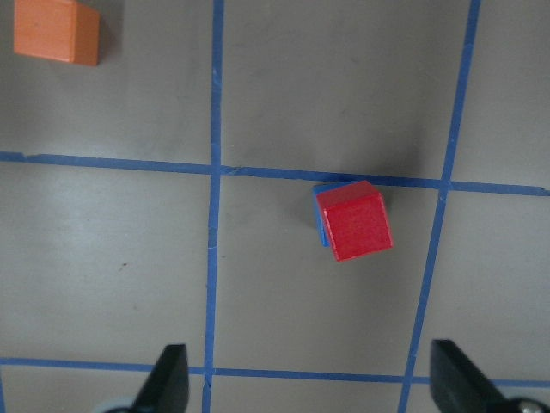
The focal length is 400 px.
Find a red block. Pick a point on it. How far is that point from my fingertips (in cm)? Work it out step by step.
Where the fingertips would meet: at (306, 350), depth ≈ 16.0 cm
Red block: at (352, 208), depth ≈ 31.8 cm
Ahead = object depth - fingertip depth = 31.8 - 16.0 = 15.8 cm
Right of the fingertips ≈ 4.9 cm
Down from the fingertips ≈ -5.6 cm
Straight-line distance = sqrt(ahead^2 + right^2 + down^2) = sqrt(15.8^2 + 4.9^2 + (-5.6)^2) = 17.5 cm
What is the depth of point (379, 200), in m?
0.317
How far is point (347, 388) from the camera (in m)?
0.479
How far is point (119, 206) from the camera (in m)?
0.411
